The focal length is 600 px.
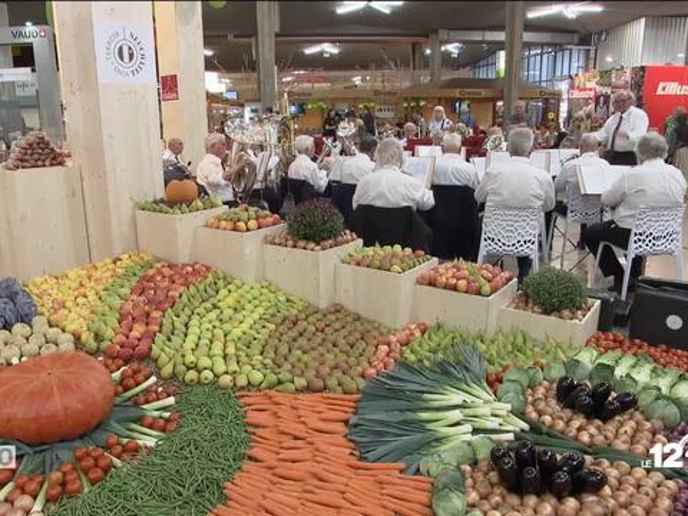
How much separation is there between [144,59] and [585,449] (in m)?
3.76

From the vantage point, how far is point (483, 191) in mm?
5400

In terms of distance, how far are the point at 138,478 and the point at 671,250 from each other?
4.16 metres

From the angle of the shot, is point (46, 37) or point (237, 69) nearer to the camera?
point (46, 37)

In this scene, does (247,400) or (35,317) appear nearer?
(247,400)

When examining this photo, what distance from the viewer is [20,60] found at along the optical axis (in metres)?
12.5

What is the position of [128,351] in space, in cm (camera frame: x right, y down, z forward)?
(-114, 50, 314)

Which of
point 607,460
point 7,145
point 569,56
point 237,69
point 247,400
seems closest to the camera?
point 607,460

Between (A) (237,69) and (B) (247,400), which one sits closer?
(B) (247,400)

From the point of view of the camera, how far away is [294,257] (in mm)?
4077

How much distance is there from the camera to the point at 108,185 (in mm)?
4345

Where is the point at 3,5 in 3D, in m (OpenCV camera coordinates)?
(-7.48, -5.56, 12.89)

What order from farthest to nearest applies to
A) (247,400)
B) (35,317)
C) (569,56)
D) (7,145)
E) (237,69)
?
1. (237,69)
2. (569,56)
3. (7,145)
4. (35,317)
5. (247,400)

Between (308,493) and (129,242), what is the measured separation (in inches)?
116

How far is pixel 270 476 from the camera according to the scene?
2335 millimetres

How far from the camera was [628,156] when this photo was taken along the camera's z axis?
746 cm

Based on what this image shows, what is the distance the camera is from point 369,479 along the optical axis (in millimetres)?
2259

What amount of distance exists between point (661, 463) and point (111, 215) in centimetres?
376

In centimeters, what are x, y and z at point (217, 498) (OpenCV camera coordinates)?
(-47, 89, 222)

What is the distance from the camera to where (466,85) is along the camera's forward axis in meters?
20.3

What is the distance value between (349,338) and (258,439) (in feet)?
3.48

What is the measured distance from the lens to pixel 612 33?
26.1 meters

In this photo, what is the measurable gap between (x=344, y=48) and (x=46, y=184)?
25.2 metres
